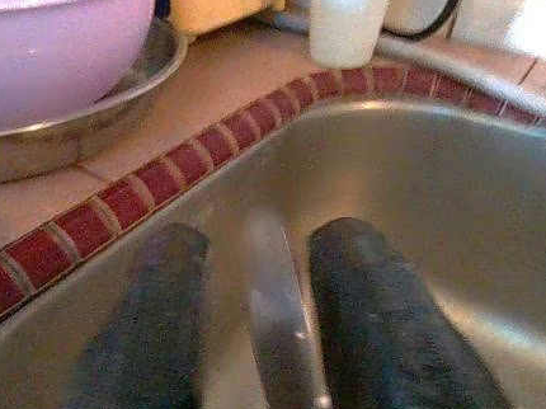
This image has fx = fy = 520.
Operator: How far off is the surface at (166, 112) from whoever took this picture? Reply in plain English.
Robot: Looking through the camera, the surface at (166, 112) is about 9.7 inches away.
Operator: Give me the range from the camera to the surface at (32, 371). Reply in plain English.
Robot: From the lens, the surface at (32, 371) is about 6.3 inches away.
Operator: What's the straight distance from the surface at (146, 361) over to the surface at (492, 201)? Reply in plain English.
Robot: The actual distance between the surface at (146, 361) and the surface at (492, 201) is close to 11.0 inches.
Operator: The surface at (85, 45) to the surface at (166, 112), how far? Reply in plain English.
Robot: The distance separating the surface at (85, 45) and the surface at (166, 112) is roughly 2.6 inches.
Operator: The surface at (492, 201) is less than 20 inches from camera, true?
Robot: yes
